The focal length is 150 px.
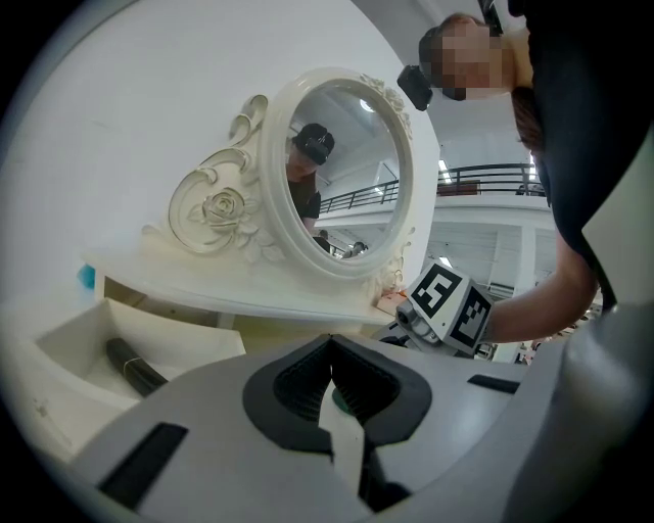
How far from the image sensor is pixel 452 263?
12.429ft

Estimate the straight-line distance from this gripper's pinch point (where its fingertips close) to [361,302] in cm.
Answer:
35.0

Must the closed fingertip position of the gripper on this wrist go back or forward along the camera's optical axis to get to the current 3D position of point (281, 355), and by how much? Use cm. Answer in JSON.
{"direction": "back", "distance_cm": 3.8}

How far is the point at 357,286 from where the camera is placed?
1.386 feet

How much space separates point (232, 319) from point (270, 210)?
0.184 metres

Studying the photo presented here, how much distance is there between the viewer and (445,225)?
2473 millimetres

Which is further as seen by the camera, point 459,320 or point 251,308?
point 251,308

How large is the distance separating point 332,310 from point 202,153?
437 millimetres

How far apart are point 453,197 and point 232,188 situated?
3247 millimetres

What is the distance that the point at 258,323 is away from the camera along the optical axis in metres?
0.278

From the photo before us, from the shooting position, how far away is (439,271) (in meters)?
0.152

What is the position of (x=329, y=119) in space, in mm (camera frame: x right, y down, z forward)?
(2, -384, 329)

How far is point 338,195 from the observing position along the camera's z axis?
39.0 centimetres

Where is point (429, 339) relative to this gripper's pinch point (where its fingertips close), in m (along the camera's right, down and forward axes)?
(0.098, 0.030, 0.025)

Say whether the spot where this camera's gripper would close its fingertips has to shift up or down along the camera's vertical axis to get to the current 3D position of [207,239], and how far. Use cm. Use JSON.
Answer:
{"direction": "up", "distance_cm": 8.8}

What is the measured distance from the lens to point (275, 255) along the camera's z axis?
0.281 meters

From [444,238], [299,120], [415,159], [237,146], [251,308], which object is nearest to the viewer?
[251,308]

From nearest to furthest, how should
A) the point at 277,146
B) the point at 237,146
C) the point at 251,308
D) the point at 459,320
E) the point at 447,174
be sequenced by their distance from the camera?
the point at 459,320, the point at 251,308, the point at 237,146, the point at 277,146, the point at 447,174

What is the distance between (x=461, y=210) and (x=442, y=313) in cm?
305.6

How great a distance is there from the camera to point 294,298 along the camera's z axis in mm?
313

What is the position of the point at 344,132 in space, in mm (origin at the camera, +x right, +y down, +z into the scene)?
(47, -375, 370)

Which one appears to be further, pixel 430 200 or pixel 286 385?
pixel 430 200

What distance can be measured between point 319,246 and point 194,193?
0.242 meters

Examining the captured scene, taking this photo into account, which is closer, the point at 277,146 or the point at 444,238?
the point at 277,146

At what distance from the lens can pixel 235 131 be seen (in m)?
0.199

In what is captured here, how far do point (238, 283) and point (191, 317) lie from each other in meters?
0.124

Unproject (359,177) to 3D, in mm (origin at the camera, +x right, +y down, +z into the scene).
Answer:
(92, -256, 431)
